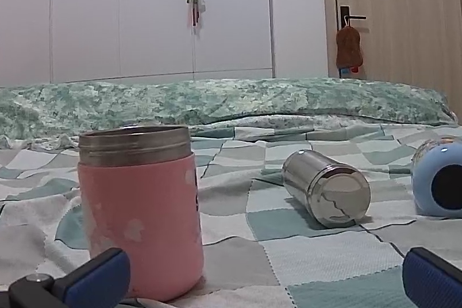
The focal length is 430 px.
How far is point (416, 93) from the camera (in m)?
1.26
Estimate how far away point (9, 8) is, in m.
2.19
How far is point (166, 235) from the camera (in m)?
0.26
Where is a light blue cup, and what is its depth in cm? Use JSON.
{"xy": [450, 177], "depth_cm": 39.2}
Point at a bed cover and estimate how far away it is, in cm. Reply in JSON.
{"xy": [326, 278], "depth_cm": 28.4}
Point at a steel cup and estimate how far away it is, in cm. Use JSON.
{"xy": [326, 186], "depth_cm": 41.1}
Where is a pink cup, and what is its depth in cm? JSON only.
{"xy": [141, 210], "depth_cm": 25.4}
